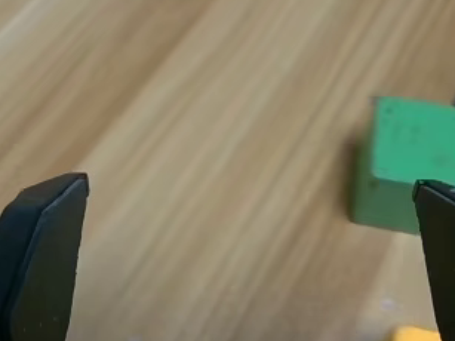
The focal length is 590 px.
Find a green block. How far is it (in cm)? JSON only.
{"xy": [415, 141], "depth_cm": 22.5}
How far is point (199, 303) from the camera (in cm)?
23.2
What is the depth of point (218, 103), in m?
0.286
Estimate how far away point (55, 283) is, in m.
0.098
